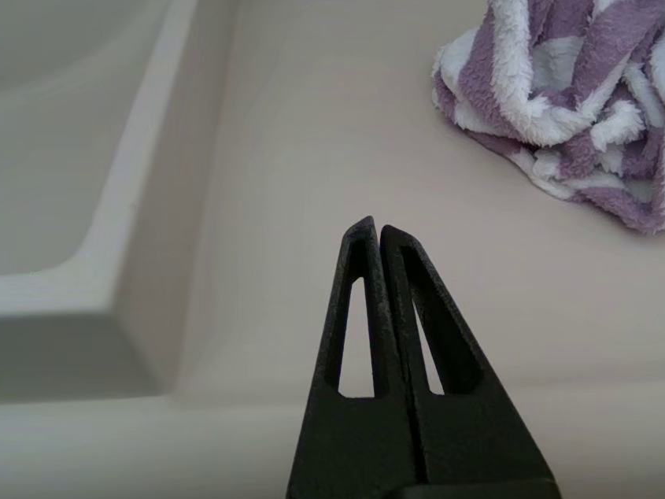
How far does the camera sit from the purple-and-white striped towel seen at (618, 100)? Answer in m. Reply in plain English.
Looking through the camera, the purple-and-white striped towel seen at (618, 100) is about 0.21 metres away.
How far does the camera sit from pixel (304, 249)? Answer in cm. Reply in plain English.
Pixel (304, 249) sits 24 centimetres from the camera.
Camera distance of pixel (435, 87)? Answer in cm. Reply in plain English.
In this image, the depth of pixel (435, 87) is roughly 28 centimetres.
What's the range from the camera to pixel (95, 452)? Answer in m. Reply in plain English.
In camera coordinates, pixel (95, 452) has a depth of 0.18 metres.
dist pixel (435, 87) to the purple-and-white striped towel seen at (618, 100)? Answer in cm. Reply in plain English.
In the real scene, pixel (435, 87) and the purple-and-white striped towel seen at (618, 100) are separated by 10 centimetres, point to point.
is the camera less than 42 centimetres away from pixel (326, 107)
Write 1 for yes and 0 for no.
1
